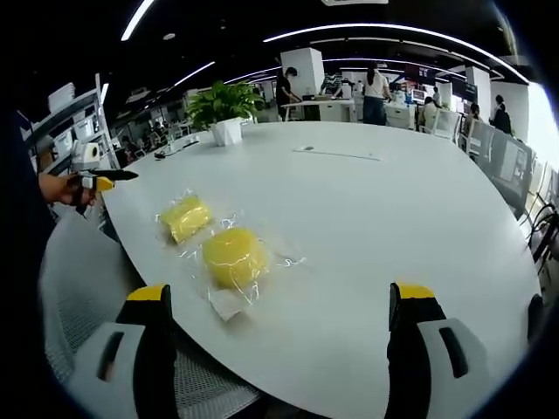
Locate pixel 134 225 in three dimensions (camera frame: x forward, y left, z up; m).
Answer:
(0.360, 0.372, -0.049)

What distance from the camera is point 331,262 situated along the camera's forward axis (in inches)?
8.74

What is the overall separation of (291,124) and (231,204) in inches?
37.40

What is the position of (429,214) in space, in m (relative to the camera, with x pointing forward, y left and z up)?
(0.261, -0.276, -0.014)

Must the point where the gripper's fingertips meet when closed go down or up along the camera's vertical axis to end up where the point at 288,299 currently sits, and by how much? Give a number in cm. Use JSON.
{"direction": "down", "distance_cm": 4.8}

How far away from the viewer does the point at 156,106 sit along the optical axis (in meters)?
4.572

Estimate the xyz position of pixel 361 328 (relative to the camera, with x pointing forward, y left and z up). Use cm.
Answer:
(14.1, -8.0, -12.2)

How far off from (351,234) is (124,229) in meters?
0.525

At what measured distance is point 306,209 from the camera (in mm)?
328

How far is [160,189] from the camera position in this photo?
0.528 m

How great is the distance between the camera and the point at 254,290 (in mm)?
202

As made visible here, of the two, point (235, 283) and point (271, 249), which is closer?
point (235, 283)

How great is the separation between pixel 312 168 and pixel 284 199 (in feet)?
0.552

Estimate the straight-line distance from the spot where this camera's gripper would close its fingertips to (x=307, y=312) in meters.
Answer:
0.072

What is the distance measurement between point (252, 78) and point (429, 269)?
21.814 feet

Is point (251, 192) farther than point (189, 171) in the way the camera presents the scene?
No

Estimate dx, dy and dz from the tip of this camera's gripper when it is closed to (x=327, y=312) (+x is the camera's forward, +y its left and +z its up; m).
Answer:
(0.037, -0.038, -0.056)

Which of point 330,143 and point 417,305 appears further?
point 330,143

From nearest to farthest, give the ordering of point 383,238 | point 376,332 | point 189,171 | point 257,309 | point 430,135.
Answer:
1. point 376,332
2. point 257,309
3. point 383,238
4. point 189,171
5. point 430,135

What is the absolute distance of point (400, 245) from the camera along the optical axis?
0.723 ft

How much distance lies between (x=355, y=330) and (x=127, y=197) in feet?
2.648

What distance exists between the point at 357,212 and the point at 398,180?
7.36 inches

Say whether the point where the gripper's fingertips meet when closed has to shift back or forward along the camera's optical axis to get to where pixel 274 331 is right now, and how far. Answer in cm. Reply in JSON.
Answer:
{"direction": "forward", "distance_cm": 2.8}

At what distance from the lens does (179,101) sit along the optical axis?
17.003ft

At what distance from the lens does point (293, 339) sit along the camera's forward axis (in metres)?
0.146

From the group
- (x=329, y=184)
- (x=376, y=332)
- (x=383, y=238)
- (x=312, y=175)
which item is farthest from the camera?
(x=312, y=175)

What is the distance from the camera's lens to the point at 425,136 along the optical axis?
2.534 ft
